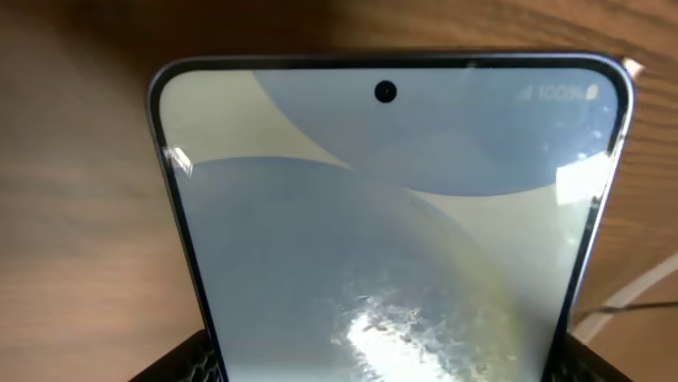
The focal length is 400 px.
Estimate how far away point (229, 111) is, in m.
0.06
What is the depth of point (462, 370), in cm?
8.7
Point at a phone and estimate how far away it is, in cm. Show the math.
Pixel: (383, 237)
Edge pixels: (182, 242), (592, 242)
Apparent size = 592 - 182 = 410 px
Physical size ~ 7.6 cm
Distance = focal length * physical size / apparent size = 400 * 7.6 / 410 = 7.4 cm
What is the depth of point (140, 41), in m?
0.09
